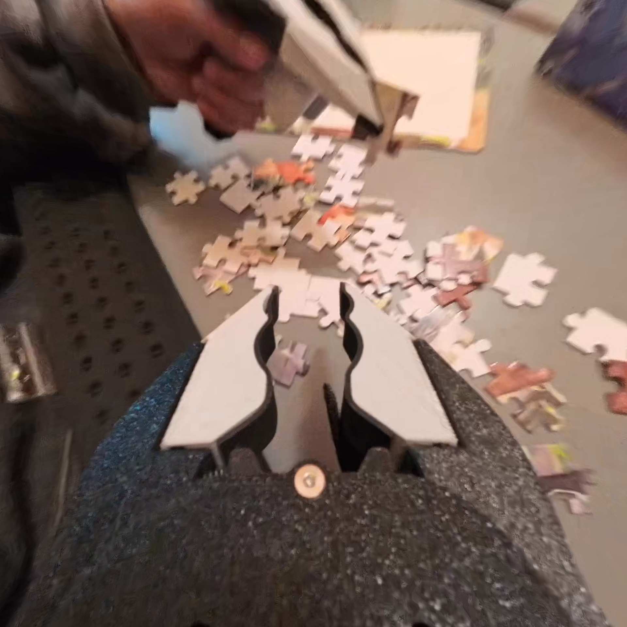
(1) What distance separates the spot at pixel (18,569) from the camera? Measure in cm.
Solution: Estimated at 18.2 centimeters.
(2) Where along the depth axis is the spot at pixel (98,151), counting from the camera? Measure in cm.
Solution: The depth is 25.9 centimeters.
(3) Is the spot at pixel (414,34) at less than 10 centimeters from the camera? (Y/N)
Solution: N
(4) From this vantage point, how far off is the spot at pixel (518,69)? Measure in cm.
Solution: Its depth is about 28.8 centimeters.
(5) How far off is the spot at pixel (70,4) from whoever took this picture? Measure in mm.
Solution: I'd estimate 174 millimeters.
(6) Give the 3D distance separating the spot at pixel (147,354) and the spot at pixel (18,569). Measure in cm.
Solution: Roughly 17.2 centimeters in a straight line.
